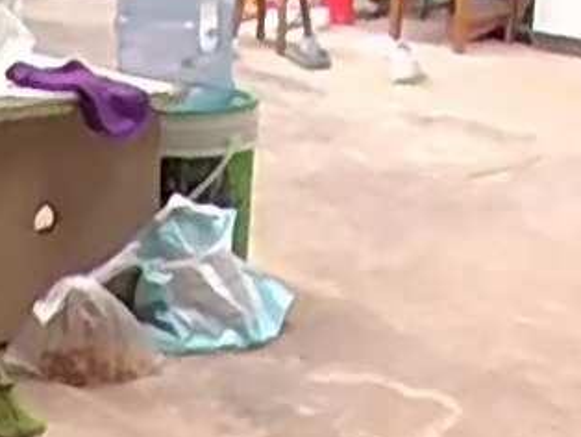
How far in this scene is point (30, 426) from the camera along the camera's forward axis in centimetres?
180.1

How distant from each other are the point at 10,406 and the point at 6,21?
2.586ft

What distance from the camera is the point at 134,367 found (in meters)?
2.176

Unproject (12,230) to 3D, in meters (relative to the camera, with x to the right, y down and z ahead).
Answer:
(-0.480, 0.021, 2.193)

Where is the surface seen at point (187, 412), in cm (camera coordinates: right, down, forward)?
(-16.0, 30.1, 196.5)

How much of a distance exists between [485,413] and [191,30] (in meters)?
0.918

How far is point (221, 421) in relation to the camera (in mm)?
1965

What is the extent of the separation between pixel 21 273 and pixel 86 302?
0.172 meters

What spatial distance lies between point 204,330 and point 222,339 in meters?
0.043

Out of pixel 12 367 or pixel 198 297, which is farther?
pixel 198 297

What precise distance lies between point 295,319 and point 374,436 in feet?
1.502

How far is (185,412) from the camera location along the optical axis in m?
1.967

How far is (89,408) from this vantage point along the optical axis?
1.974 metres

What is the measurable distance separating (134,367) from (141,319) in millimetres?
86

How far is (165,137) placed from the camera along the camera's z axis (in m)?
2.292

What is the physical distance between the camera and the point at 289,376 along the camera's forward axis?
2058mm

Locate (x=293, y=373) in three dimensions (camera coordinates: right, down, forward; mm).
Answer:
(5, 254, 2075)

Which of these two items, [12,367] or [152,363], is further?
[152,363]

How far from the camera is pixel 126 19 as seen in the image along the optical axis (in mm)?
2458

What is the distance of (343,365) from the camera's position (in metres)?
2.198
